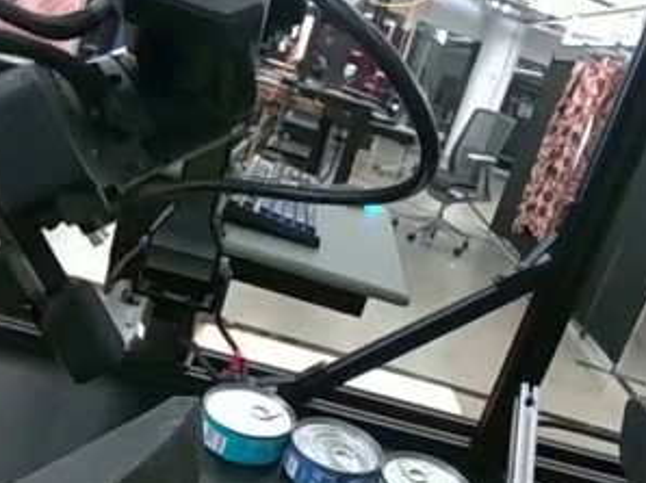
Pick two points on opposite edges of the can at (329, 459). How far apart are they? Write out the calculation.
Real size ≈ 7.7 cm
Opposite edges: (289, 446), (374, 474)
Apparent size = √((374 − 289)² + (474 − 446)²) = 89 px
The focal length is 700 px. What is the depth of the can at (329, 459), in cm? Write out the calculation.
Depth = focal length × real size ÷ apparent size = 700 × 7.7 ÷ 89 = 60.6 cm
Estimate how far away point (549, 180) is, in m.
5.07
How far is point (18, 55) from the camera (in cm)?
26.5
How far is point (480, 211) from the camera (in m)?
5.71
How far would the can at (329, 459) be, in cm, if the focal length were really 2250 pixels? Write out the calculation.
Depth = focal length × real size ÷ apparent size = 2250 × 7.7 ÷ 89 = 194.7 cm
